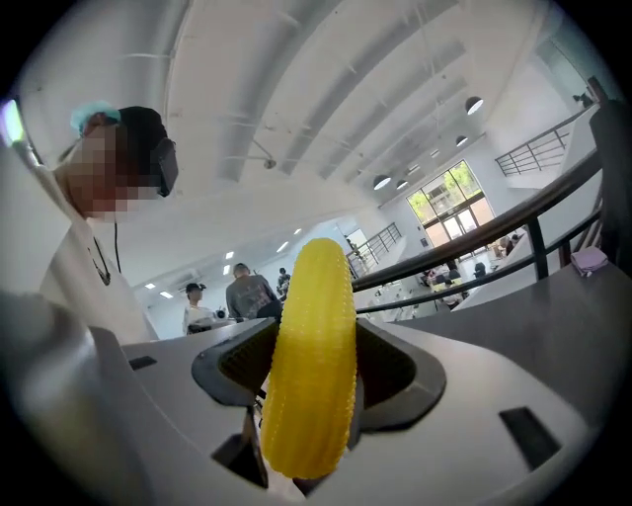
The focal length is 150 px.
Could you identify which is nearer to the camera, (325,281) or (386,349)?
(386,349)

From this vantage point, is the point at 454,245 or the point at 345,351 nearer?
the point at 345,351

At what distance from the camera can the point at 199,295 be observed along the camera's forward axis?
5.268 feet

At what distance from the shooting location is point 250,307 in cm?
120.8

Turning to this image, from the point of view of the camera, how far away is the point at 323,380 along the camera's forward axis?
6.4 centimetres

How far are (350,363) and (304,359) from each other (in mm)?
26

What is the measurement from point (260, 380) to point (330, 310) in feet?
0.199

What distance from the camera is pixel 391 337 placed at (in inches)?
2.37

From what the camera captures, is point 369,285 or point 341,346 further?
point 369,285

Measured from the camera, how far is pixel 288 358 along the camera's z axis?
0.070m

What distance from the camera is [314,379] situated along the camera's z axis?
64 mm

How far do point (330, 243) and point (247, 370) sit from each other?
0.092m

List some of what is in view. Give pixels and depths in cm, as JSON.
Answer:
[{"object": "corn cob", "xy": [310, 365], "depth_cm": 6.7}]

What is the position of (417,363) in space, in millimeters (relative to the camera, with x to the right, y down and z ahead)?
(39, 44, 43)

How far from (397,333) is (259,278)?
1474 mm

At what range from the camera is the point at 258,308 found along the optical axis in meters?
1.205

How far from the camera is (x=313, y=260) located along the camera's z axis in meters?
0.100

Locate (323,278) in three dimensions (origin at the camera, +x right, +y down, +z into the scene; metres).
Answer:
(0.004, 0.018, 0.094)
